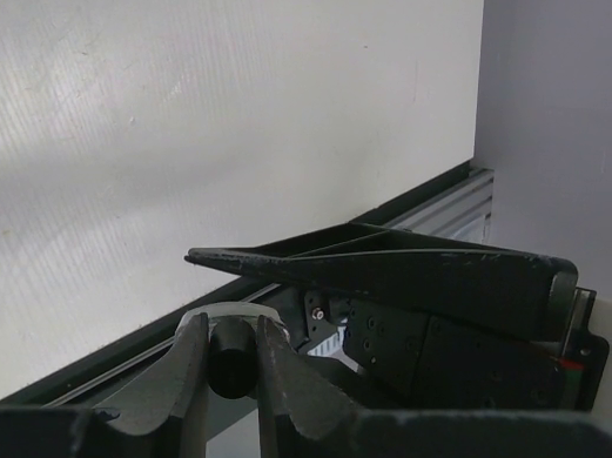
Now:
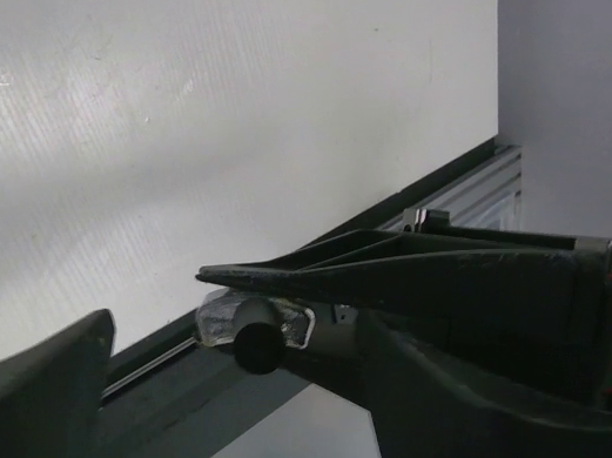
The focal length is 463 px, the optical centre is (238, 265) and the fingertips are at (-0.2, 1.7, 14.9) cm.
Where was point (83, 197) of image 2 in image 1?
[61, 195]
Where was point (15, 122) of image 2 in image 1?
out of view
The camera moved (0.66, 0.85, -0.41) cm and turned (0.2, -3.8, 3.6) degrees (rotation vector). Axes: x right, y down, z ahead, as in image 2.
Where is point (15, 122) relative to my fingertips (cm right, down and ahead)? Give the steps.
In image 1: out of view, so can't triangulate
Depth ≈ 31.3 cm
Right of the camera ≈ -15.2 cm
Down from the camera ≈ -9.8 cm
From the fingertips = (right, down, depth) − fingertips = (-15.2, -9.8, 31.3) − (-0.2, 1.7, 14.9) = (-15.0, -11.5, 16.4) cm
If I closed now, would that point be between the fingertips? no
